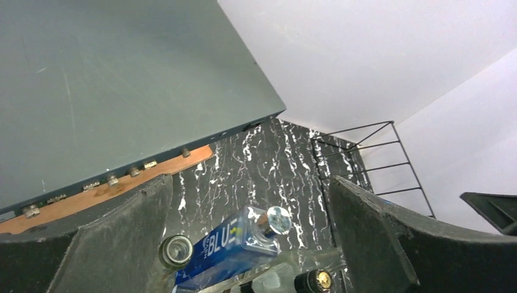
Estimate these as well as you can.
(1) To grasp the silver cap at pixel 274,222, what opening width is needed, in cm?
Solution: That'd be about 4.0 centimetres.
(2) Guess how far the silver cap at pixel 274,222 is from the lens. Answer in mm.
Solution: It's about 303 millimetres away.
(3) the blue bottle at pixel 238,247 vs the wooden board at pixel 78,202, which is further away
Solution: The wooden board is further.
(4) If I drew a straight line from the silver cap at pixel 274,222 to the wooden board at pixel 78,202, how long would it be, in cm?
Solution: About 38.5 centimetres.
